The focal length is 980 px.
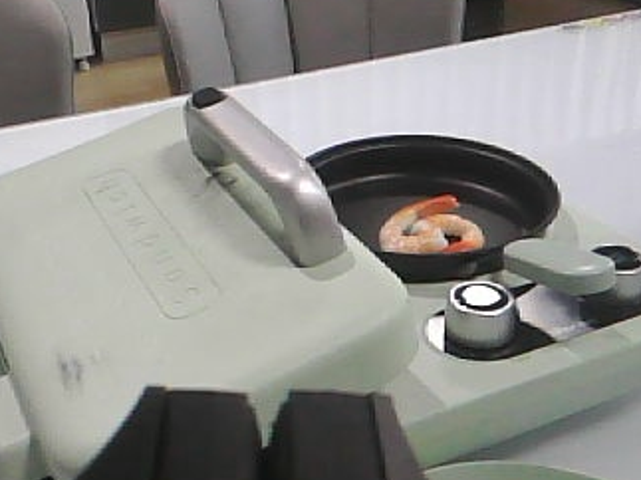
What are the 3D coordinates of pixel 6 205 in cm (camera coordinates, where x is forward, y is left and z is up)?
(51.7, 16.8, 1.9)

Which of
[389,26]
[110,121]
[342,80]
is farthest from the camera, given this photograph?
[389,26]

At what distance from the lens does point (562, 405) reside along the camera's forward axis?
18.90 inches

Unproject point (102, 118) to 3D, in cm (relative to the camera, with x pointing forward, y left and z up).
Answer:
(92.3, 20.8, 11.6)

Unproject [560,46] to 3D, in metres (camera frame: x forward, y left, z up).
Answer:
(1.084, -0.260, 0.210)

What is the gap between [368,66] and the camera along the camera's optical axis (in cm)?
104.0

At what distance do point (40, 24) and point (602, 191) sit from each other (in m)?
0.762

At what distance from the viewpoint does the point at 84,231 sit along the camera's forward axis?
48.5cm

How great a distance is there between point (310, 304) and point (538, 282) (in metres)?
0.129

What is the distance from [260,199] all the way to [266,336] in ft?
0.328

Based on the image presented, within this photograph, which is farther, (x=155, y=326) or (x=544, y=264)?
(x=544, y=264)

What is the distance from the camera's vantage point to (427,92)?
0.969m

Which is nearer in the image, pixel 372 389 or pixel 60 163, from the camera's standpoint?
pixel 372 389

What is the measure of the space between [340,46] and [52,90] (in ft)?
1.536

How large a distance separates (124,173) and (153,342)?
143 mm

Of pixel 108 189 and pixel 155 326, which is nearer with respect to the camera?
pixel 155 326

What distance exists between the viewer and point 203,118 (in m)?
0.483

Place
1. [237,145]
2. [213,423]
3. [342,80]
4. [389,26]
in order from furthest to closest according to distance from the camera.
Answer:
[389,26] > [342,80] > [237,145] > [213,423]

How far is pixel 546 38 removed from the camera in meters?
1.106

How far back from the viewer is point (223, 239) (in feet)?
1.497

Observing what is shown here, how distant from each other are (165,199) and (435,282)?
0.500ft

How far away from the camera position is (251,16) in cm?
143.2

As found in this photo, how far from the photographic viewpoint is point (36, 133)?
0.888 metres
